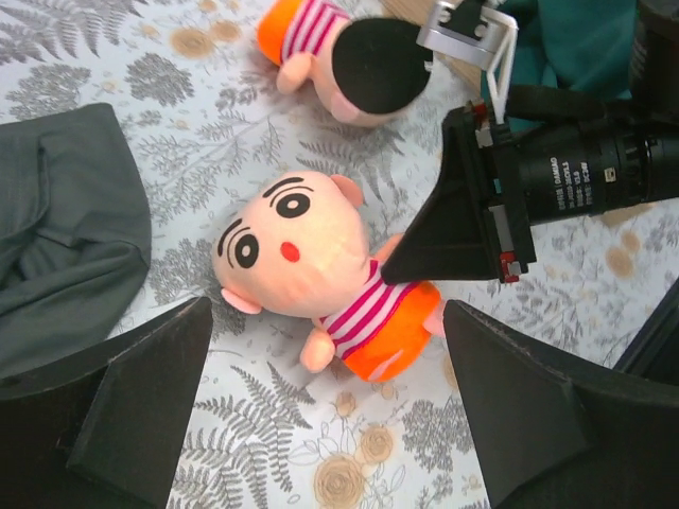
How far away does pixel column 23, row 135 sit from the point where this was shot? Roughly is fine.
Its depth is about 32 centimetres.
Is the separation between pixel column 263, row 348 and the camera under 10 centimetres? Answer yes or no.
No
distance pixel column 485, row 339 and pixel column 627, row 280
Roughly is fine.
Best guess: 47 centimetres.
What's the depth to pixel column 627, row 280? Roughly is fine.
Maybe 48 centimetres.
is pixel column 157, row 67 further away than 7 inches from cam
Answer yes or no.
Yes
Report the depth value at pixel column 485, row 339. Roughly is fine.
11 centimetres, roughly.
